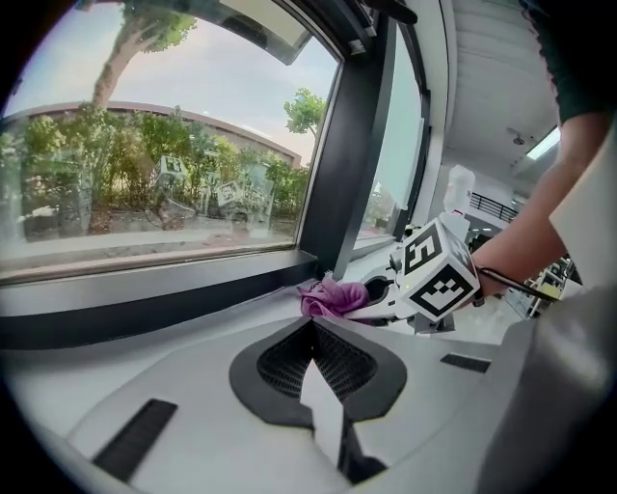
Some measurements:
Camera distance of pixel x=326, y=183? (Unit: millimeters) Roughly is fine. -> around 309 mm
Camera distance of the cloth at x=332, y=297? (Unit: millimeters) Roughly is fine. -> around 215 mm
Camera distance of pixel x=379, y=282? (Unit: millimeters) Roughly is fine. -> around 216 mm
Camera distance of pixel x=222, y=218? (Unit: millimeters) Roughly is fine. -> around 230 mm
